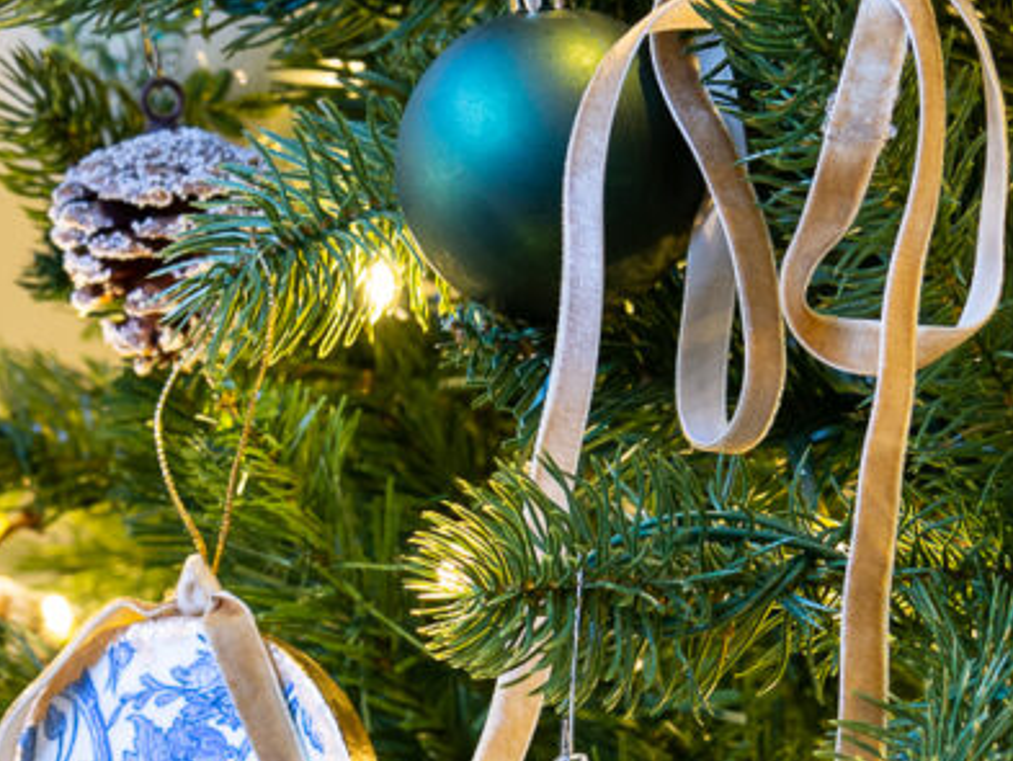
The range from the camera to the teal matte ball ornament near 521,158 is 80.6 centimeters.
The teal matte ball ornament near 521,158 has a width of 7.0 centimeters.
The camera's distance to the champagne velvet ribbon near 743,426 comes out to 81.1 centimeters.
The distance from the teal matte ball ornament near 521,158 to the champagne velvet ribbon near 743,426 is 8.2 centimeters.
